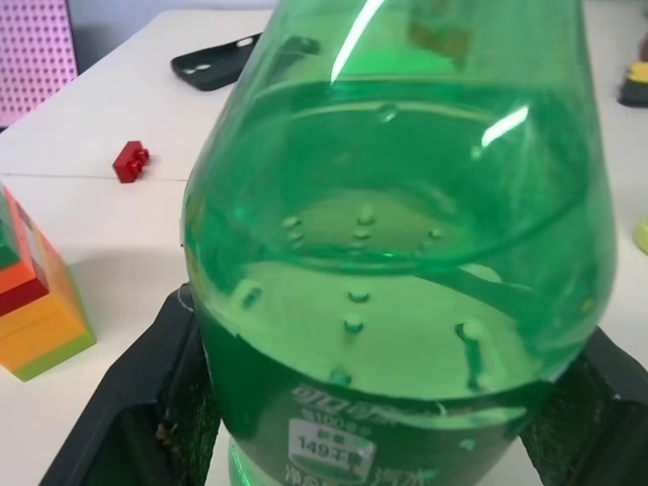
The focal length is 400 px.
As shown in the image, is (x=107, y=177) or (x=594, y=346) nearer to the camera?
(x=594, y=346)

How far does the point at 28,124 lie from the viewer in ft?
1.315

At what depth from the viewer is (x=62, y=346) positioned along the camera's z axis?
19.3 centimetres

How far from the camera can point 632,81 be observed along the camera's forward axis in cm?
34.0

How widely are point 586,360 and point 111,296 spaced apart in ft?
0.752

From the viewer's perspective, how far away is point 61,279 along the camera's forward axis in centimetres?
20.9

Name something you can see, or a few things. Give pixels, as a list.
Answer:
- green bottle (405, 224)

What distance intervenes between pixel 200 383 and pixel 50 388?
6.58 inches

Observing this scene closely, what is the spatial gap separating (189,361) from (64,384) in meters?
0.165

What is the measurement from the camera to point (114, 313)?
0.713 ft

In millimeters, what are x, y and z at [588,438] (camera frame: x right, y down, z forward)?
(42, 31, 63)

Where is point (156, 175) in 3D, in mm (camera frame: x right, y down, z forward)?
(-132, -55, 313)

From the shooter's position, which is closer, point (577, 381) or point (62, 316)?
point (577, 381)

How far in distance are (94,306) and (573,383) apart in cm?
23.1

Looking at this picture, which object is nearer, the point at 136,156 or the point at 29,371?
the point at 29,371

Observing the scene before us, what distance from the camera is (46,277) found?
18.4cm

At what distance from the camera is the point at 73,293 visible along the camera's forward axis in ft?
0.715

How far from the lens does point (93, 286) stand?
0.232 m
